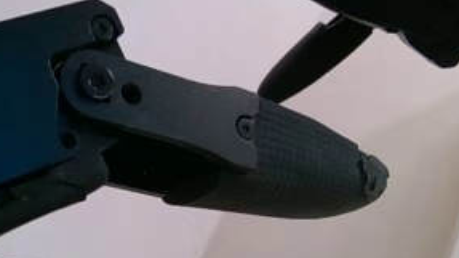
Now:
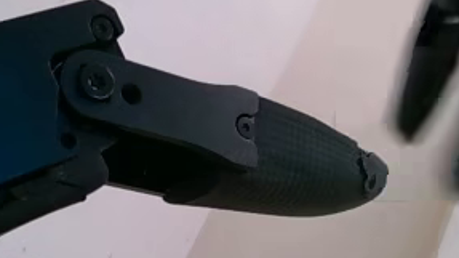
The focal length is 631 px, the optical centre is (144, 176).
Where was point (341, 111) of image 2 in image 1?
[349, 120]
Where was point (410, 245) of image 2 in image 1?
[421, 254]
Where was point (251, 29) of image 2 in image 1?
[257, 39]
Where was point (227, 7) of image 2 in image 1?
[233, 17]
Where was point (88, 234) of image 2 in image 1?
[96, 247]
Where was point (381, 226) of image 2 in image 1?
[392, 235]
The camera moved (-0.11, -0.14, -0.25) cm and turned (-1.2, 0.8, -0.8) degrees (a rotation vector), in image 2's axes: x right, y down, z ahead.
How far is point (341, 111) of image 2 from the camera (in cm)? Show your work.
Match in image 1: (349, 120)
Lens distortion: small
Without the rotation = (349, 120) rotated by (1.2, -0.8, 0.8) degrees = (341, 110)
Parallax in y = 110 - 111 = -1 px, too small to triangulate
Depth by eye: about 91.4 cm
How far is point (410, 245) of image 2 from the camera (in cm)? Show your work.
Match in image 1: (421, 254)
Lens distortion: small
Without the rotation = (421, 254) rotated by (1.2, -0.8, 0.8) degrees = (409, 244)
Parallax in x = 409 - 410 = -1 px, too small to triangulate
Depth by eye: about 80.8 cm
